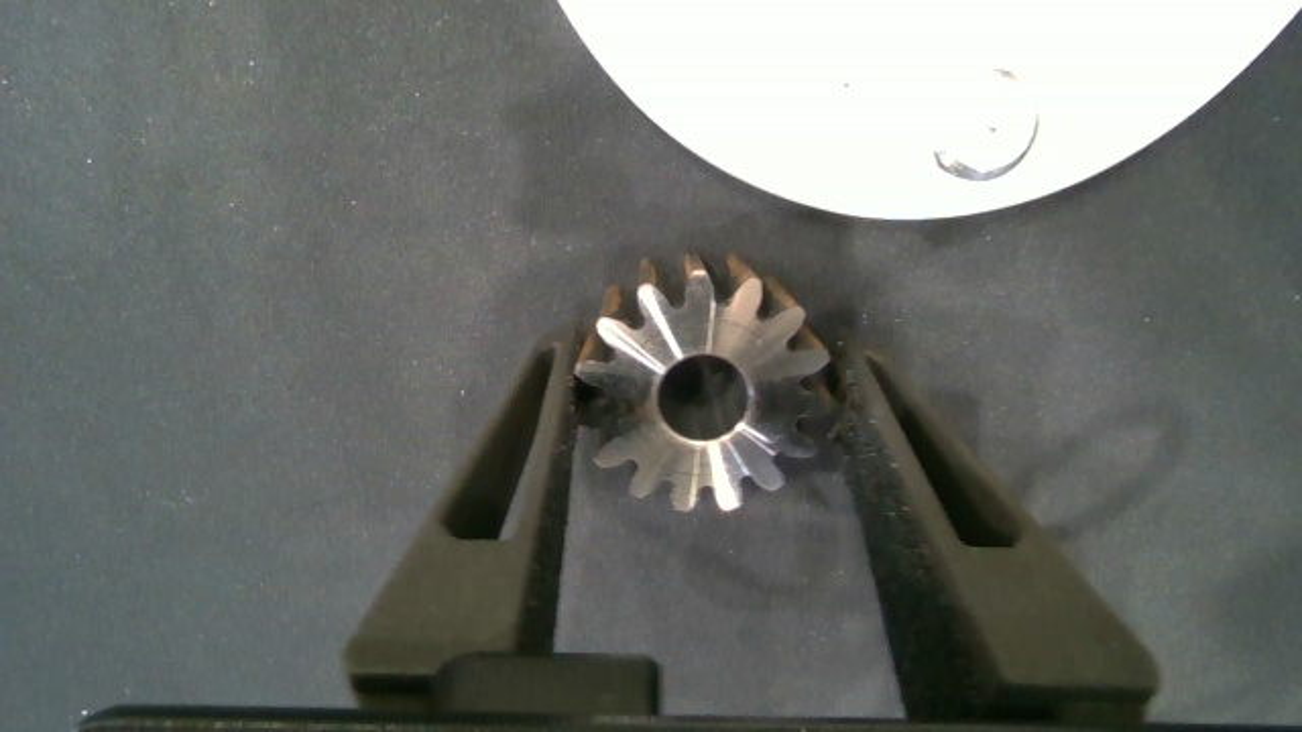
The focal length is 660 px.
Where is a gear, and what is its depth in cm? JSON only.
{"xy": [706, 336], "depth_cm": 11.3}
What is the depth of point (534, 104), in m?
0.115
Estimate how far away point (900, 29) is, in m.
0.108
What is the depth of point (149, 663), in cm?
15.5
